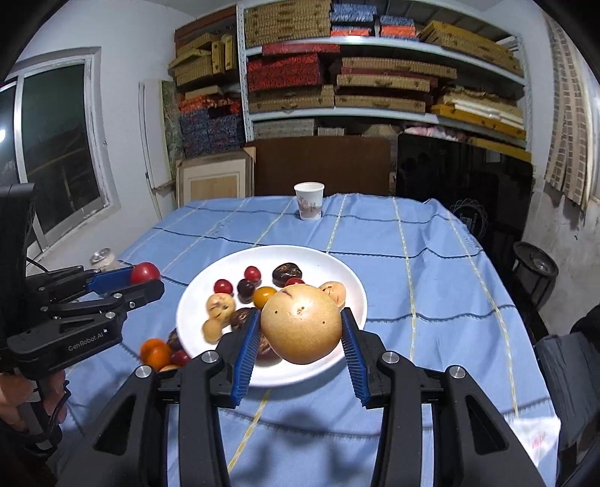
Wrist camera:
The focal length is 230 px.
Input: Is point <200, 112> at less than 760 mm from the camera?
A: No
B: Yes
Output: A
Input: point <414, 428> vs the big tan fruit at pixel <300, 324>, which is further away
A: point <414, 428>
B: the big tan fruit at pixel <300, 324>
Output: B
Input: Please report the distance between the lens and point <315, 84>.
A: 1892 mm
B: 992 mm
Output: B
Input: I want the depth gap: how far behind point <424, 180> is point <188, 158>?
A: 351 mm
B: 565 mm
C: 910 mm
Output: A
